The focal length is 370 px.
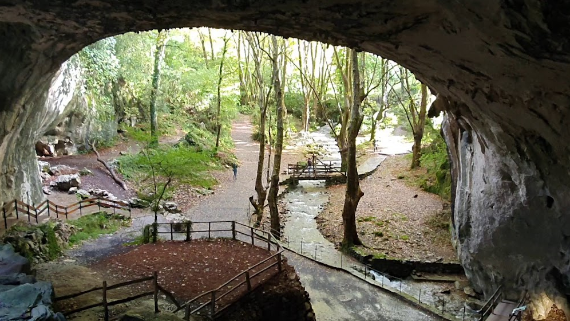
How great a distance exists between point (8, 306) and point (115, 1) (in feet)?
18.5

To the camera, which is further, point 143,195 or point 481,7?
point 143,195

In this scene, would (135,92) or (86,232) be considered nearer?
(86,232)

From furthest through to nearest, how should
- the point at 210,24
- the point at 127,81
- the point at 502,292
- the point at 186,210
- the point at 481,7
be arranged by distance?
the point at 127,81
the point at 186,210
the point at 502,292
the point at 210,24
the point at 481,7

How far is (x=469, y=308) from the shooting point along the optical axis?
11977 millimetres

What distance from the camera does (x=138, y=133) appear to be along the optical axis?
1797 cm

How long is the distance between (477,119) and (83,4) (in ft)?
30.6

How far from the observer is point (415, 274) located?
14375 mm

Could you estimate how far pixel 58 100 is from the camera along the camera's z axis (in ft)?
53.9

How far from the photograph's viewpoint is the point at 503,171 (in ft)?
33.1

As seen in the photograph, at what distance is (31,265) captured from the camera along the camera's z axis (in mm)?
10289

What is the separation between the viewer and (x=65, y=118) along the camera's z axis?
22.8 m

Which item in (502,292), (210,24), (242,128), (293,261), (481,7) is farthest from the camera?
(242,128)

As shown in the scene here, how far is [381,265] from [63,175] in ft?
54.6

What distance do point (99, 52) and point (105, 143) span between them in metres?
8.31

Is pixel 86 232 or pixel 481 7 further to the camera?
pixel 86 232

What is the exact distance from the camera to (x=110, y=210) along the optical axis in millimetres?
16969

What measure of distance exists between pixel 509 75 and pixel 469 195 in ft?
21.4

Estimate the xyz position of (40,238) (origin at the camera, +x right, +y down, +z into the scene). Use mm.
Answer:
(-7471, 2374, 11414)

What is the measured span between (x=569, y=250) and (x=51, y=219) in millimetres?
16048

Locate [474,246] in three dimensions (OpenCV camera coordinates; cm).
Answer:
(602, 272, 1188)

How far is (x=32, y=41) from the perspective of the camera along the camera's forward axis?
9914mm

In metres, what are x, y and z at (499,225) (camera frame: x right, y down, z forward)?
(6.08, 1.84, 10.59)
